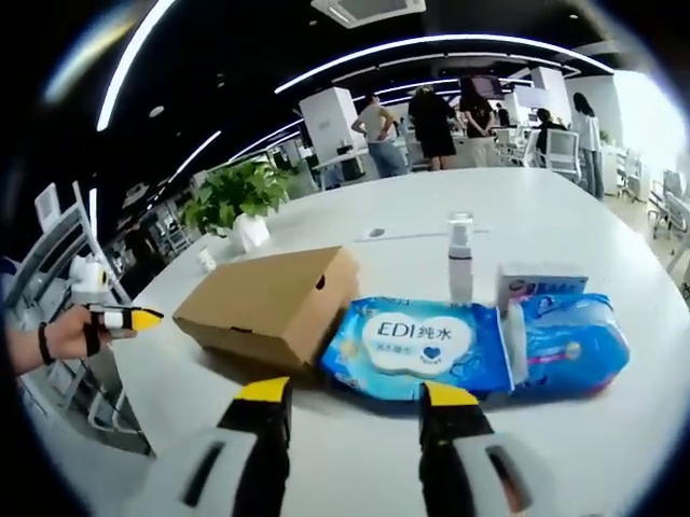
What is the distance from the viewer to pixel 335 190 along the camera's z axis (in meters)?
1.071

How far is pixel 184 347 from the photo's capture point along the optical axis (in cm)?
37.4

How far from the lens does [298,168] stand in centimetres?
559.4

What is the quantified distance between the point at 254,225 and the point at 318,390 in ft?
2.054

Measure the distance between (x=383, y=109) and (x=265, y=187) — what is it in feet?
7.460

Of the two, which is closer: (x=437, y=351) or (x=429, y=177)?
(x=437, y=351)

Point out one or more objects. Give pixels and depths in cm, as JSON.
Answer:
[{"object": "spray bottle", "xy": [460, 255], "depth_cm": 21.6}, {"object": "small white carton", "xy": [540, 289], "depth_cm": 18.3}, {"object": "blue wet-wipe pack", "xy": [415, 347], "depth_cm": 20.5}]

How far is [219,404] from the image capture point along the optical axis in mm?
241

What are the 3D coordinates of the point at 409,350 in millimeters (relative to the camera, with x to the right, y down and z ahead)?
(51, 69, 204)

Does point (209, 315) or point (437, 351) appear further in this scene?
point (209, 315)

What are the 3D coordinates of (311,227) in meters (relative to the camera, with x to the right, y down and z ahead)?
(-0.138, -0.158, 0.697)

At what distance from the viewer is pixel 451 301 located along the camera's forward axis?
259mm

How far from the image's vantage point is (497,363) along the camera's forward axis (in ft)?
0.524

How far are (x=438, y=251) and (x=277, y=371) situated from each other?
0.323 metres

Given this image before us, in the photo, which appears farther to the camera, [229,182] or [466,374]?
[229,182]

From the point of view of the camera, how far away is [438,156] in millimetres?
2301

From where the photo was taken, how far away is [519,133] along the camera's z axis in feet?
8.562

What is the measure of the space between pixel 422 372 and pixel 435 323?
0.190 feet
